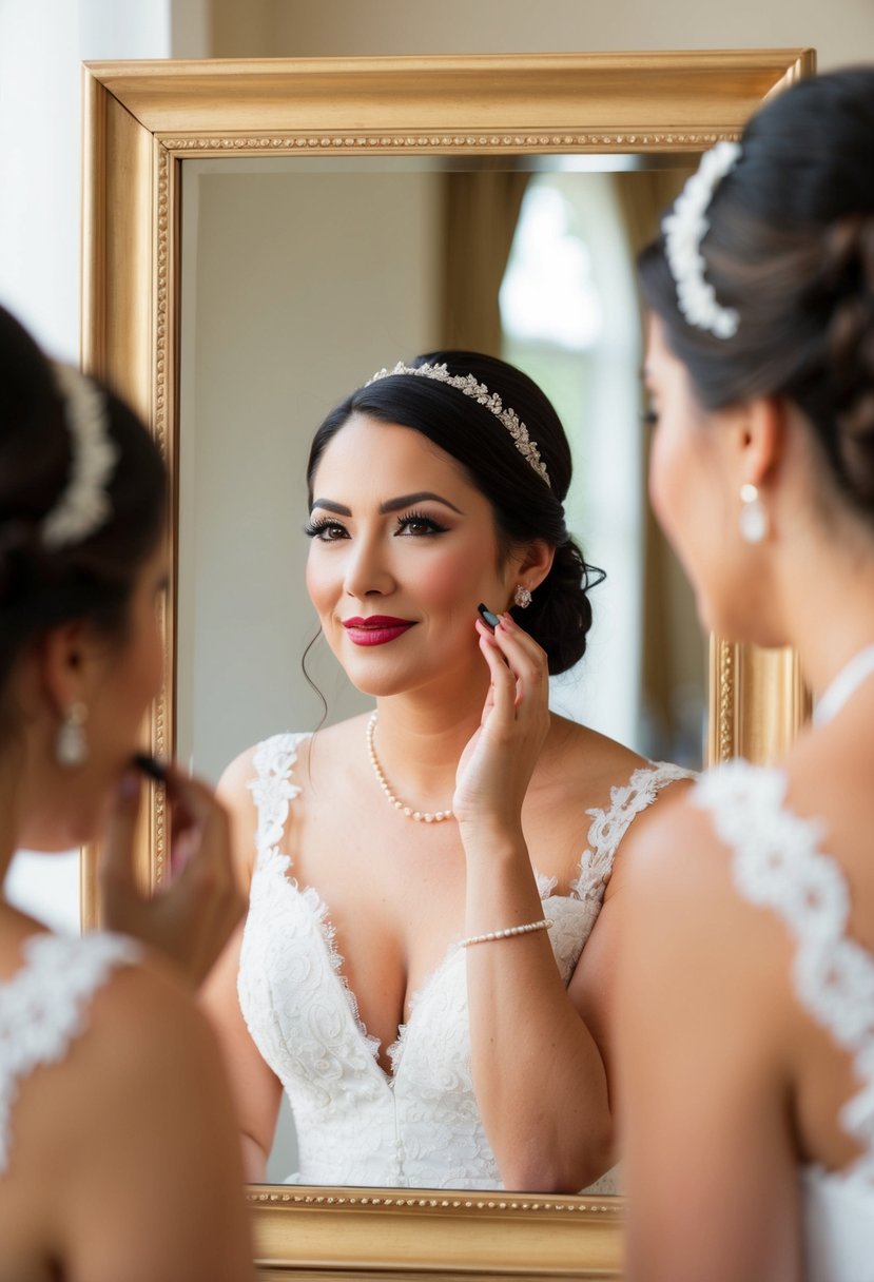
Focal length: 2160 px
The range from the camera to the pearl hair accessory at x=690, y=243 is 1.2 metres.
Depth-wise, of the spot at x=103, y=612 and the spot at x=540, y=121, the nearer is the spot at x=103, y=612.
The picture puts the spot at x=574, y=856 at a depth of 1.7 metres.
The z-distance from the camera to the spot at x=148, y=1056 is 1.1 metres.
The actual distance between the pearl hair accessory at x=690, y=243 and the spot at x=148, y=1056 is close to 0.5 metres.
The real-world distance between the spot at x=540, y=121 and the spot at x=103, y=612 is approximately 0.7 metres.
